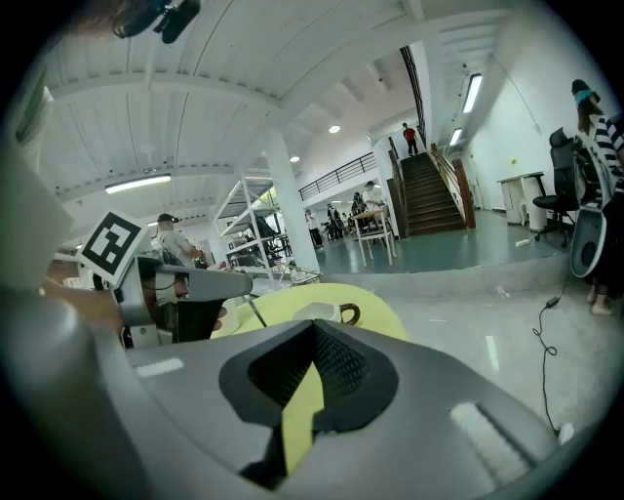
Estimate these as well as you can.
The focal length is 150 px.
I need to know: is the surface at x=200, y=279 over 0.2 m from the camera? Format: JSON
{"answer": false}
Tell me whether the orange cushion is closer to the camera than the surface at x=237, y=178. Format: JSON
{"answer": null}
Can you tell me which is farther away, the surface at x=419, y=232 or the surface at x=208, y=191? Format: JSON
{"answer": "surface at x=208, y=191"}
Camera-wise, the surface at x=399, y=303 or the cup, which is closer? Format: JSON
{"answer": "cup"}
